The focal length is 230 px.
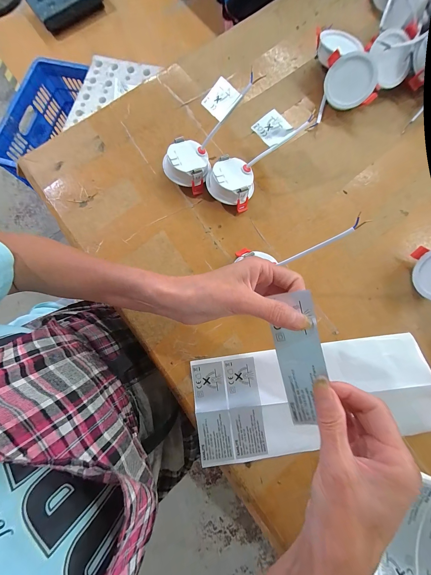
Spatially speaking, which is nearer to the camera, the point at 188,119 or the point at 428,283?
the point at 428,283

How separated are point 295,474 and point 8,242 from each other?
430mm

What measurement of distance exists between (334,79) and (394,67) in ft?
0.291

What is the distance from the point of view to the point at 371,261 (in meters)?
0.333

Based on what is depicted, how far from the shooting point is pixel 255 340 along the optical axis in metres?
0.314

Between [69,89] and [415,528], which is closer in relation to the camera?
[415,528]

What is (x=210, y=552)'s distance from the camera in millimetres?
919

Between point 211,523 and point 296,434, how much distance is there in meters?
1.048

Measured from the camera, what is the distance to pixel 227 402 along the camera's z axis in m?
0.293

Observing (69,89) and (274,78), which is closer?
(274,78)

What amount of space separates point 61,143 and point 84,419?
1.374ft

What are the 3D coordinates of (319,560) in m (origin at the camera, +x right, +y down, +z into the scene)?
(0.066, 0.173, 0.146)

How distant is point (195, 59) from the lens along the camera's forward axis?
40.1 cm

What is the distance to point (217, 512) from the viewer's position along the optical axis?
0.971m

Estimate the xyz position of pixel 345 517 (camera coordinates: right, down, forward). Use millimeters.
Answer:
(82, 145, 145)

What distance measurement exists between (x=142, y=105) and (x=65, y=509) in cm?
52.7

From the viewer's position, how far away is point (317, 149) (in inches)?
14.51

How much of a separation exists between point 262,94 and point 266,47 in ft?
0.360

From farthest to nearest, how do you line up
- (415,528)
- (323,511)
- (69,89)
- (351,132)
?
1. (69,89)
2. (351,132)
3. (415,528)
4. (323,511)

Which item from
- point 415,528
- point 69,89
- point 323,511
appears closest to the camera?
point 323,511

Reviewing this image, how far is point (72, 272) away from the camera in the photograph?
237 mm

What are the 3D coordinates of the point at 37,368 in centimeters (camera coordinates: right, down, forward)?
(-14.6, 6.6, 19.0)

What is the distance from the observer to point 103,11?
1.606 meters
